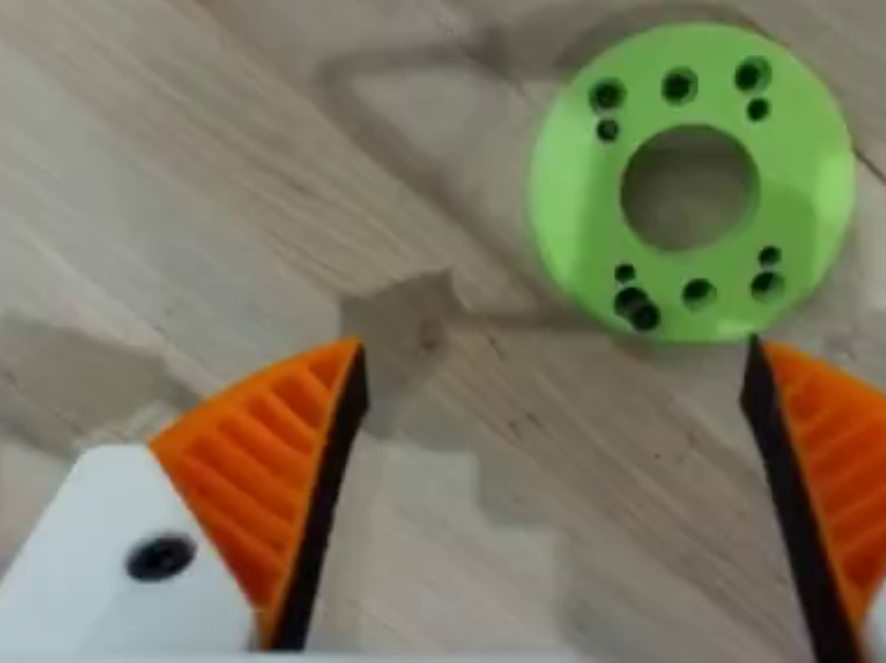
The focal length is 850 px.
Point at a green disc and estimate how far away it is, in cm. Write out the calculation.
Position in the image: (687, 75)
Edge pixels: (529, 183), (852, 183)
Span in pixels = 852 - 529 = 323 px
Real span: about 8.8 cm
Distance = focal length * real span / span in pixels = 850 * 8.8 / 323 = 23.2 cm
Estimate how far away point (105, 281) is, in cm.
26.9
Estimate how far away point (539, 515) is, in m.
0.283
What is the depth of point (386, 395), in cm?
27.4
